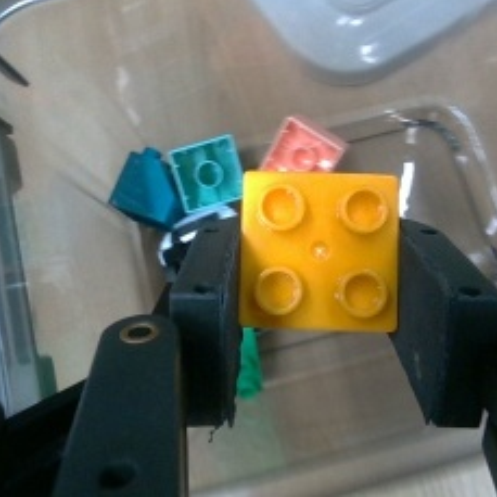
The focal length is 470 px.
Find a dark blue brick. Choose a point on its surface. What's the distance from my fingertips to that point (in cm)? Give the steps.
Where the fingertips would meet: pixel (305, 263), depth ≈ 11.2 cm
Dark blue brick: pixel (144, 189), depth ≈ 22.4 cm
Ahead = object depth - fingertip depth = 22.4 - 11.2 = 11.2 cm
Right of the fingertips ≈ -6.8 cm
Down from the fingertips ≈ -2.8 cm
Straight-line distance = √(ahead² + right² + down²) = √(11.2² + (-6.8)² + (-2.8)²) = 13.4 cm
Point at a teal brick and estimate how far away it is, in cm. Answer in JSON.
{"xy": [207, 172], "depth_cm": 23.0}
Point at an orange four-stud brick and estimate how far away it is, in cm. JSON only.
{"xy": [322, 248], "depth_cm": 10.1}
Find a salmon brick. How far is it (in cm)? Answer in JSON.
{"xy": [302, 146], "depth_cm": 23.3}
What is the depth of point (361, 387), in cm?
24.1
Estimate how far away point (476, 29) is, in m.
0.281
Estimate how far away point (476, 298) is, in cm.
7.3
